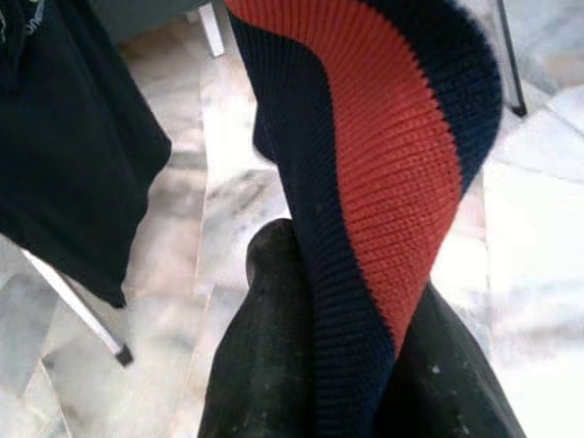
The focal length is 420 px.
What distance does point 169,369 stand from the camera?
0.743 m

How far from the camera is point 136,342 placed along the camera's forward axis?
77.8 centimetres

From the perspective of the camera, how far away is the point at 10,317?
0.838m

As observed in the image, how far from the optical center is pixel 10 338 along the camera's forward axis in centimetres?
81.1

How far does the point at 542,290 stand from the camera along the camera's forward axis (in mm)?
757

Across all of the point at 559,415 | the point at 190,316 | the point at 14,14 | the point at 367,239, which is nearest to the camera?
the point at 367,239

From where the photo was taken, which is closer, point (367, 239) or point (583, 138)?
point (367, 239)

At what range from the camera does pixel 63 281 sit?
66.4 centimetres

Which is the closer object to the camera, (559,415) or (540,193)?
(559,415)

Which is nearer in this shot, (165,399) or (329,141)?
(329,141)

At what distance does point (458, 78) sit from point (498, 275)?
82.5cm

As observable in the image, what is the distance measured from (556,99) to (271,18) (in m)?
1.207

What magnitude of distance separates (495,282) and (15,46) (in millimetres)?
820

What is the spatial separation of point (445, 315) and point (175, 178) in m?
0.987

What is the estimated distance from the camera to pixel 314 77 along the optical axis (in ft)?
0.207

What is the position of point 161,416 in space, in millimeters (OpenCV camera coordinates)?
(-224, 337, 699)

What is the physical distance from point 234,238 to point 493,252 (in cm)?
53.3

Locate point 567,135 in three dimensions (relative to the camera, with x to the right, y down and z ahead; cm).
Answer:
(64.9, -19.6, 95.7)

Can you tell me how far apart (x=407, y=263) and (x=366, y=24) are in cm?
3.5

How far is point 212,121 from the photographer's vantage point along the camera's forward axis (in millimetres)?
1098

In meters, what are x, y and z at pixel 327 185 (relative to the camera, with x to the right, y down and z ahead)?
(0.005, -0.005, 0.060)

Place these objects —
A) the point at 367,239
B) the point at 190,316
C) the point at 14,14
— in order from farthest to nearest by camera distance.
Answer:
1. the point at 190,316
2. the point at 14,14
3. the point at 367,239

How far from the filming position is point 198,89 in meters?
1.179
